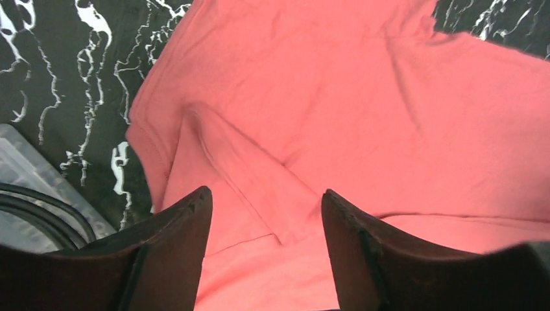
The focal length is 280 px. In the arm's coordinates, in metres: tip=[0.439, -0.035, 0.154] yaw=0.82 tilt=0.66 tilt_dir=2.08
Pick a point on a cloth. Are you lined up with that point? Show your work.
Cloth: at (304, 97)
Going straight down, the gripper lands at: (236, 143)
Error right in the image ≈ 0.069 m
Error up in the image ≈ 0.043 m
Image right, in the arm's axes = (cos(yaw), sin(yaw)) = (cos(0.82), sin(0.82)) = (0.682, 0.731)
Image up, in the arm's axes = (-sin(yaw), cos(yaw)) = (-0.731, 0.682)
Move = error right × image right + error up × image up = 0.069 × (0.682, 0.731) + 0.043 × (-0.731, 0.682) = (0.016, 0.080) m
New position = tip + move = (0.439, -0.035) + (0.016, 0.080) = (0.455, 0.045) m
Distance to move = √(0.016² + 0.080²) = 0.082 m
Lined up (within 0.02 m)? 0.082 ≥ 0.02, so no
